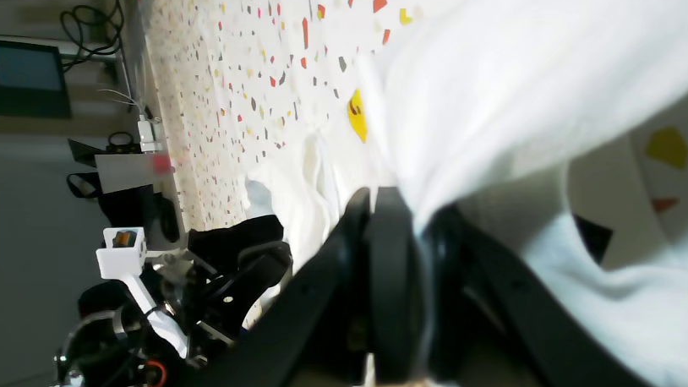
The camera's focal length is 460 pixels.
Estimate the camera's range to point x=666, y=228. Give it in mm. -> 127 mm.
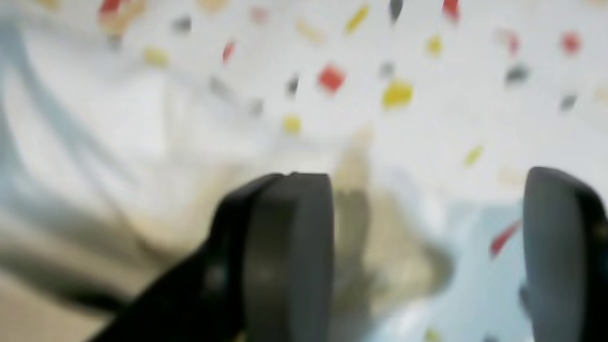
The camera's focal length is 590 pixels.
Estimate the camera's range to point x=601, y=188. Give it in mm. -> 193 mm.
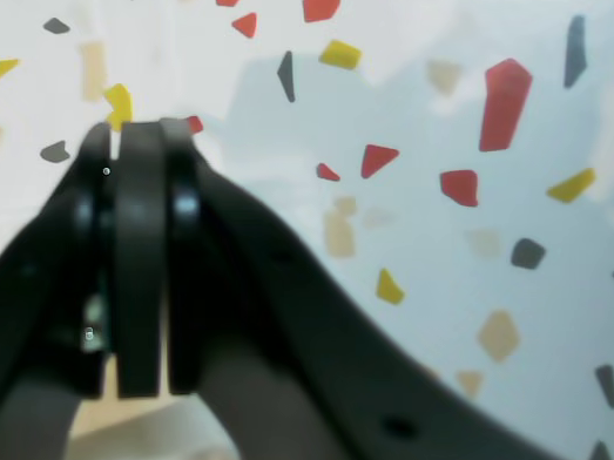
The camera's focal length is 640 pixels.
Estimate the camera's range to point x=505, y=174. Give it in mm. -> 160 mm.
